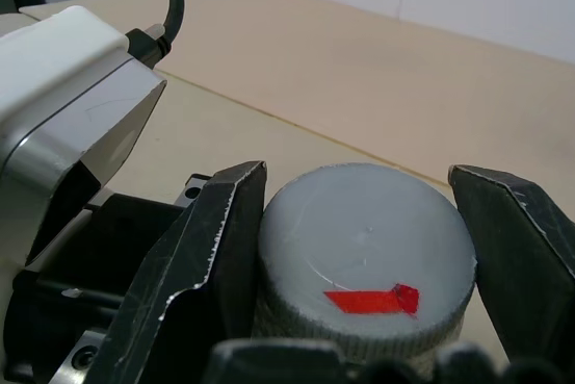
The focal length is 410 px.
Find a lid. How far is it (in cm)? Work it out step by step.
Position in the image: (364, 269)
Edge pixels: (258, 236), (473, 288)
Span in the image = √((473 − 258)² + (288 − 236)²) = 221 px
Physical span ≈ 4.3 cm
Depth = focal length × physical span ÷ span in the image = 410 × 4.3 ÷ 221 = 8.0 cm
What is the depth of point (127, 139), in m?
0.11
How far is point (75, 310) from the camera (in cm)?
10.7
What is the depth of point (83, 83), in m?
0.09
